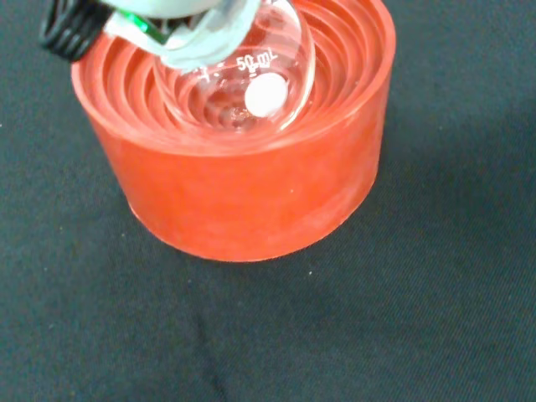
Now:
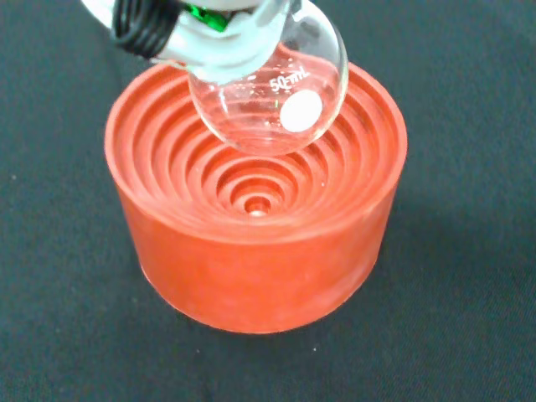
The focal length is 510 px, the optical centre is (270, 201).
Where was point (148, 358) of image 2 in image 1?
[139, 291]
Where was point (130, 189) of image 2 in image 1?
[97, 112]
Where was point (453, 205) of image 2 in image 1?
[457, 119]
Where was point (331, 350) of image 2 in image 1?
[327, 272]
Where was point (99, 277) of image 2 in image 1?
[87, 216]
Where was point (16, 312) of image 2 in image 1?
[5, 255]
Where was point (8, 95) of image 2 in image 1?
out of view
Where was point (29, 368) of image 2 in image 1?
[20, 307]
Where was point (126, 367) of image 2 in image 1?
[116, 300]
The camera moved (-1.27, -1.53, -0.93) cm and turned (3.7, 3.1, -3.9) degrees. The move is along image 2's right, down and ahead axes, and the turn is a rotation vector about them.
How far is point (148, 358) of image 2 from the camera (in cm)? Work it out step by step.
Same point in image 1: (139, 291)
Lens distortion: small
Corrected for the turn = (139, 291) rotated by (-3.7, -3.1, 3.9) degrees = (100, 317)
Shift in x = 100 − 148 = -48 px
Pixels from centre = 100 − 270 = -170 px
Depth = (focal length × move right − pixels from centre × move ahead) ÷ shift = (510 × (-1.27) − (-170) × (-0.93)) ÷ (-48) = (-647.7 − 158.1) ÷ (-48) = -805.8 ÷ (-48) = 16.8 cm
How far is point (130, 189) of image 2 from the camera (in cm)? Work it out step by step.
Same point in image 1: (97, 112)
Lens distortion: small
Corrected for the turn = (97, 112) rotated by (-3.7, -3.1, 3.9) degrees = (73, 132)
Shift in x = 73 − 130 = -57 px
Pixels from centre = 73 − 270 = -197 px
Depth = (focal length × move right − pixels from centre × move ahead) ÷ shift = (510 × (-1.27) − (-197) × (-0.93)) ÷ (-57) = (-647.7 − 183.21) ÷ (-57) = -830.91 ÷ (-57) = 14.6 cm
